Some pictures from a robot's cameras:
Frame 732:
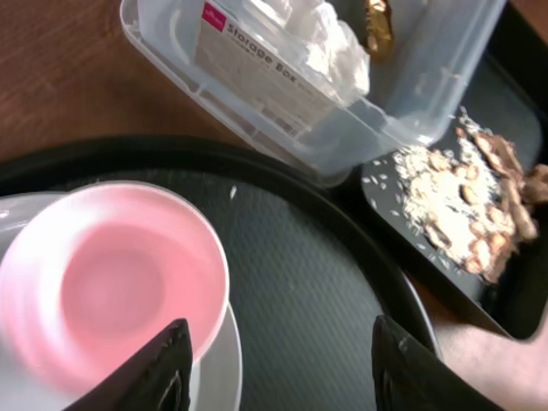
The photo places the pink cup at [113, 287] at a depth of 8.3 in.
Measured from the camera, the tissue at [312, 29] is 9.8 in away.
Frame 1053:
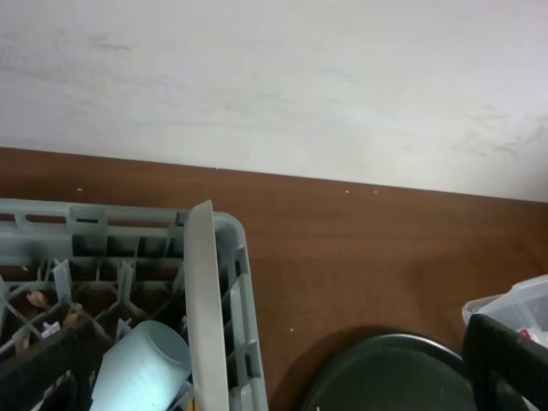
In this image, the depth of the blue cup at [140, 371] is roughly 10.8 in.
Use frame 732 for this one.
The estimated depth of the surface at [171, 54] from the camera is 9.7 in.
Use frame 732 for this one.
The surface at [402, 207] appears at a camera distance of 11.6 in.
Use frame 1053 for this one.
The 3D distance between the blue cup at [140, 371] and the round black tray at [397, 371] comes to 13.3 in.
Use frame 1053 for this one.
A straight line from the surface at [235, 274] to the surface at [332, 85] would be 10.7 in long.
